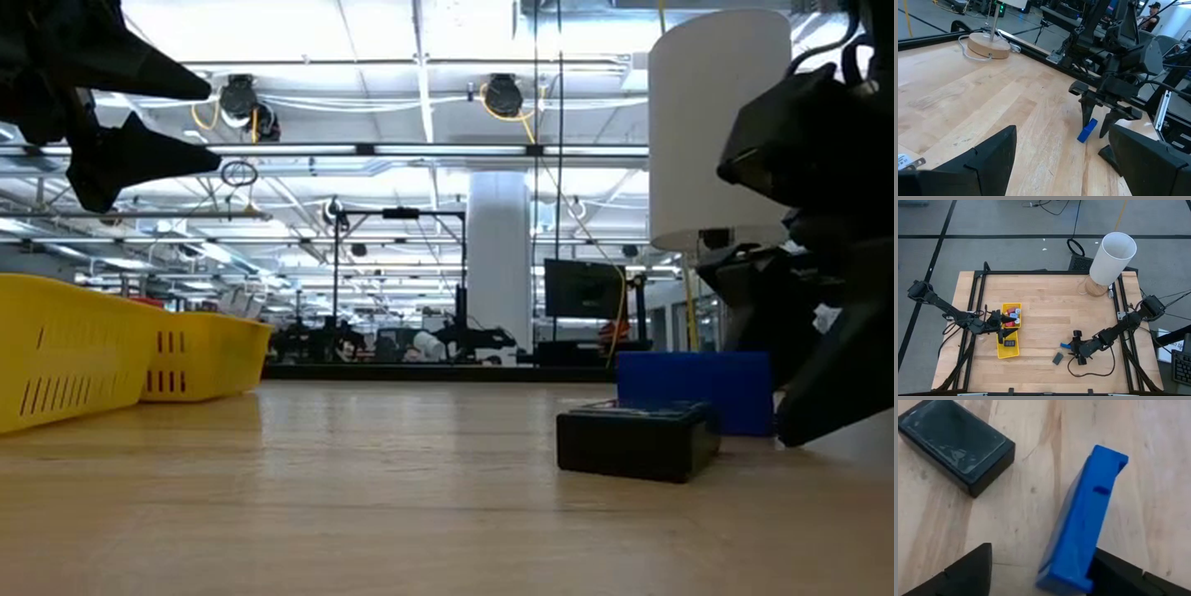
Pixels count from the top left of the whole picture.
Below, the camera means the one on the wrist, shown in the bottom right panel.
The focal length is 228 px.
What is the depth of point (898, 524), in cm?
11.3
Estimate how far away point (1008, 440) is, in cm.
11.7
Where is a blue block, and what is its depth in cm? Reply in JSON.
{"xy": [1082, 522], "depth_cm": 7.9}
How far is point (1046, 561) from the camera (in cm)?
8.9
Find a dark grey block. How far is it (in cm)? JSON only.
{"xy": [955, 442], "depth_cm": 11.4}
